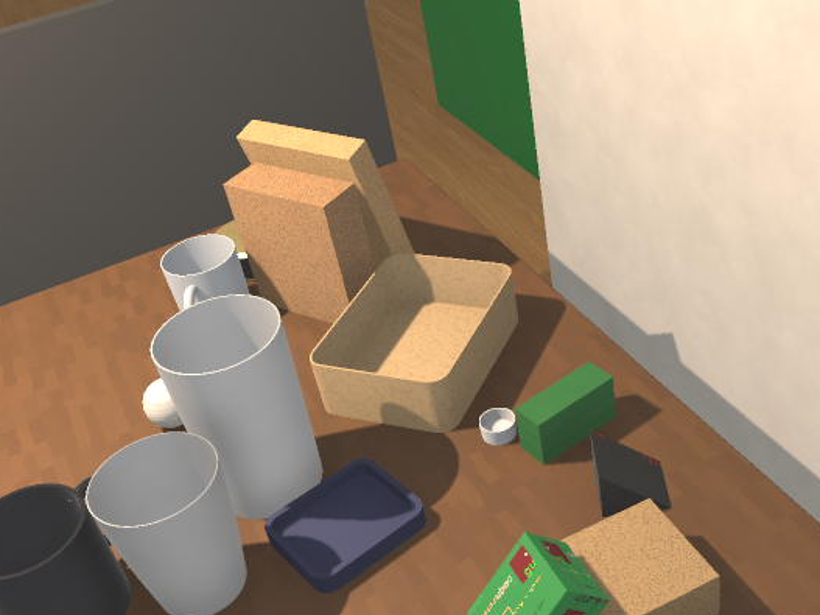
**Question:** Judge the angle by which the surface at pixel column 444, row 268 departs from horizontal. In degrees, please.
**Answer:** 90

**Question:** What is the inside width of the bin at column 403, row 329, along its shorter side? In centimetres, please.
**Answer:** 13

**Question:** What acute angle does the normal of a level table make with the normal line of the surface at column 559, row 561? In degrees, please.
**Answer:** 45

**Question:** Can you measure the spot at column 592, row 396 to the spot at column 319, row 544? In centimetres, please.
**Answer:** 24

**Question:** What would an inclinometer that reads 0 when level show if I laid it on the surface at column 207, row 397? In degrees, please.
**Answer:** 88

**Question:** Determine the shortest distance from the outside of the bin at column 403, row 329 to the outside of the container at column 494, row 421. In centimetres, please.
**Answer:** 2

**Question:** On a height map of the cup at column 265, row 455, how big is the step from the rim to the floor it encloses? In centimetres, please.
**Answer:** 15

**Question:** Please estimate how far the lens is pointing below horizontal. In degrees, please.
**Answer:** 34

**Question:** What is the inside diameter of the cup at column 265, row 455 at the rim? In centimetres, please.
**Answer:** 9

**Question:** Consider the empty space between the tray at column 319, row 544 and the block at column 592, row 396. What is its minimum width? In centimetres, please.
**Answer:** 10

